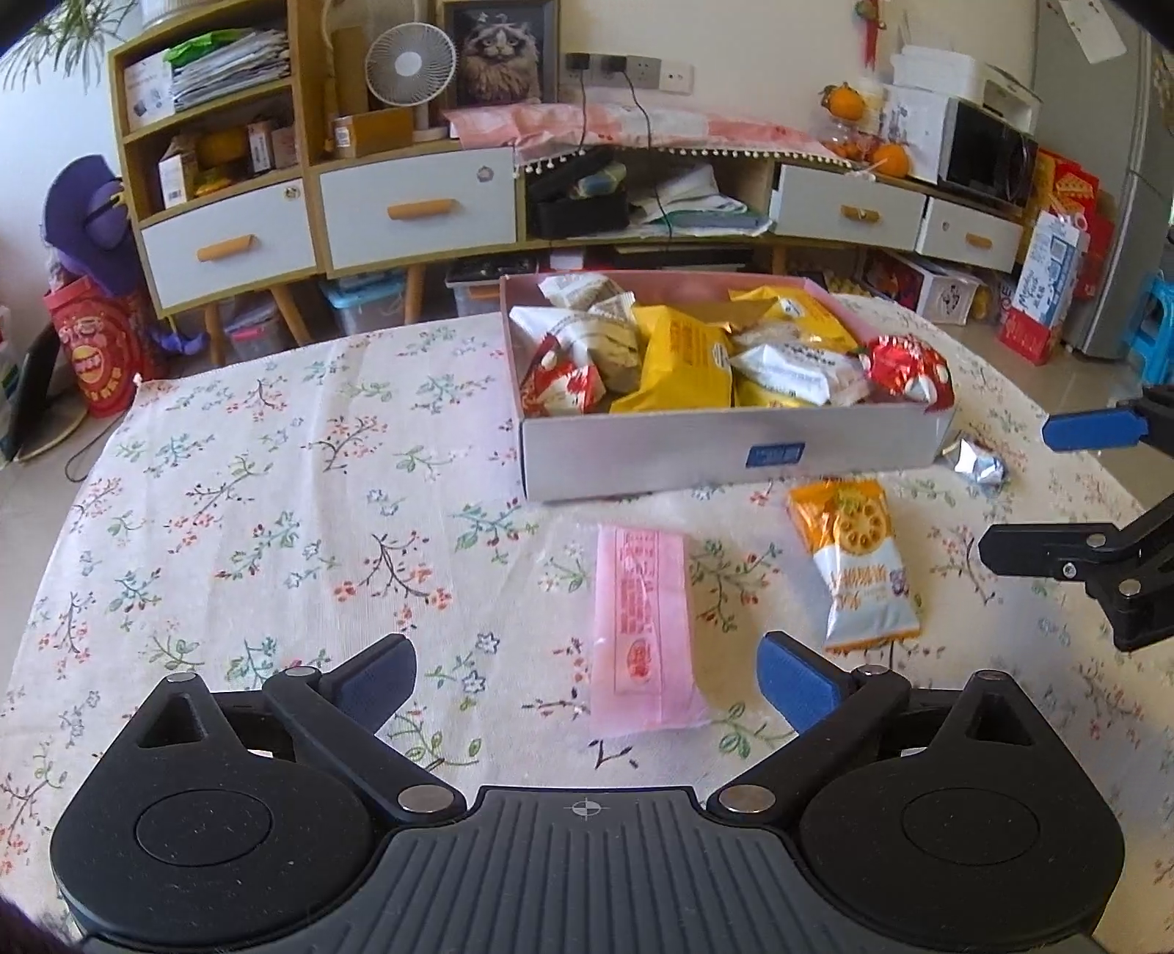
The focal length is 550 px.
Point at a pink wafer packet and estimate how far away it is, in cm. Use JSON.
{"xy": [646, 624], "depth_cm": 18.3}
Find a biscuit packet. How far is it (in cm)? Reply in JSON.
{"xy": [855, 558], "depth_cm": 20.1}
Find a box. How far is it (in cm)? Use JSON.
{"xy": [734, 456], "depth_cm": 25.9}
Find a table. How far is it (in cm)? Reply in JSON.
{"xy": [257, 514], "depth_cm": 25.6}
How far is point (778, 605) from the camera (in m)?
0.22
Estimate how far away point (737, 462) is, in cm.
26.2
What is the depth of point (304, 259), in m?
0.86
